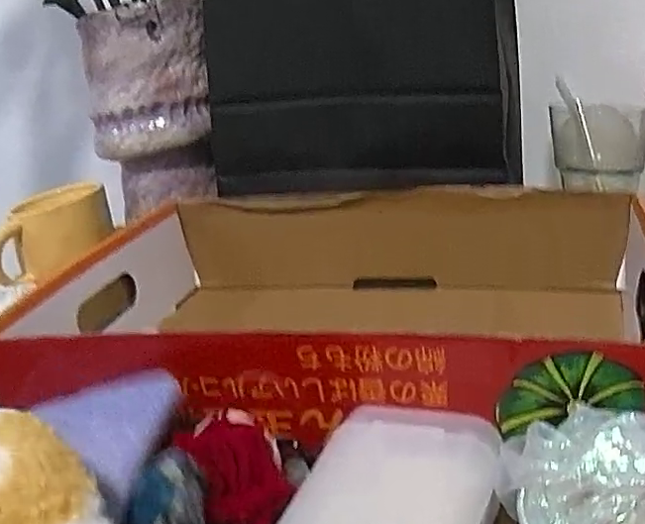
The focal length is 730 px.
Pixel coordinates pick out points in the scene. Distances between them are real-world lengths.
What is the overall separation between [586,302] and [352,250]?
0.539 feet

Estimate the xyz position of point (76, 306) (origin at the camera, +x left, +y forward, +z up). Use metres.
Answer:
(0.149, 0.433, -0.020)

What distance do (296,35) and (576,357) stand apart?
17.05 inches

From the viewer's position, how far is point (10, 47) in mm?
861

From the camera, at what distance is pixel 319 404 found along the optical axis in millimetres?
300

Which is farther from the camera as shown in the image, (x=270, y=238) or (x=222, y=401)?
(x=270, y=238)

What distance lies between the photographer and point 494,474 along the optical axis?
0.243 meters

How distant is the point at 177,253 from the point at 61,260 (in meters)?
0.162

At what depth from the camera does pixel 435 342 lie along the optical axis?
0.899 ft

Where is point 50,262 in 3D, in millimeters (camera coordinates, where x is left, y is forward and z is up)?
(247, 646, 11)

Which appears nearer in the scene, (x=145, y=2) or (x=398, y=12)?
(x=398, y=12)

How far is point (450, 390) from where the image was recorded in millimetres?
279

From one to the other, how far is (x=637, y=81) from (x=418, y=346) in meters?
0.466

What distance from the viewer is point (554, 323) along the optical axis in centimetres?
43.5

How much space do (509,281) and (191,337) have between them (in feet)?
0.850

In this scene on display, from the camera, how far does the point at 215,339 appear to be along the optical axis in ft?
0.995

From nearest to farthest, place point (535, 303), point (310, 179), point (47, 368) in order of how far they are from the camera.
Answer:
point (47, 368)
point (535, 303)
point (310, 179)

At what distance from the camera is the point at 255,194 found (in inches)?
26.04

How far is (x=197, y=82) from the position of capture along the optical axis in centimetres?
68.5

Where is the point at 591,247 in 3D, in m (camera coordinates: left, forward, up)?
(-0.174, 0.466, 0.016)

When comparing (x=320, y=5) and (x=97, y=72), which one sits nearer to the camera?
(x=320, y=5)

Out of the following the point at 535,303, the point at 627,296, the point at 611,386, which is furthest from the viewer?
the point at 535,303

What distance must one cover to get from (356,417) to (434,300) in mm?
215
